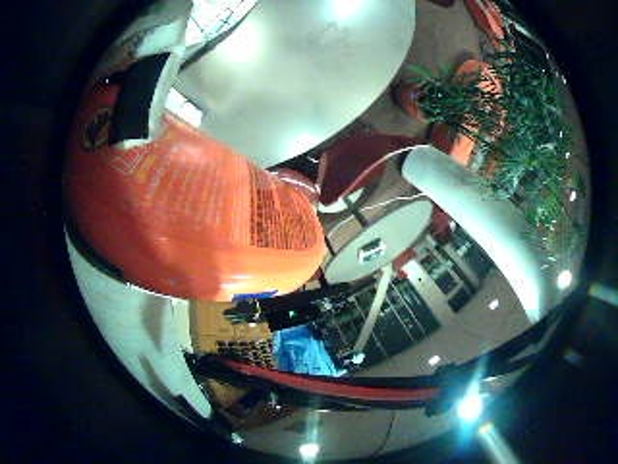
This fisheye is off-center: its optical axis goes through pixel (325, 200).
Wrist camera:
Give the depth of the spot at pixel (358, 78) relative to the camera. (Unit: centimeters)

27.3

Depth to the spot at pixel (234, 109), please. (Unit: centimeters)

22.2

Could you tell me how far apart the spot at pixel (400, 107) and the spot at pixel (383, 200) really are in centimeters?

126.2

